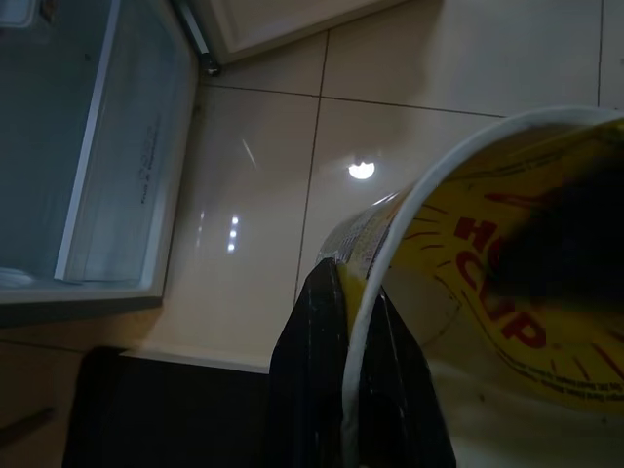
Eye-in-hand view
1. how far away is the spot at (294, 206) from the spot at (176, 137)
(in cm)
24.1 cm
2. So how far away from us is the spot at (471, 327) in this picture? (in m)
0.140 m
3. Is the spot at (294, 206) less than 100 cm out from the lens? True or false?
True
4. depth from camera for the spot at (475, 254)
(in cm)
13.3 cm
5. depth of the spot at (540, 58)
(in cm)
79.7 cm
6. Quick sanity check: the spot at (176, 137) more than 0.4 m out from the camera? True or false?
True
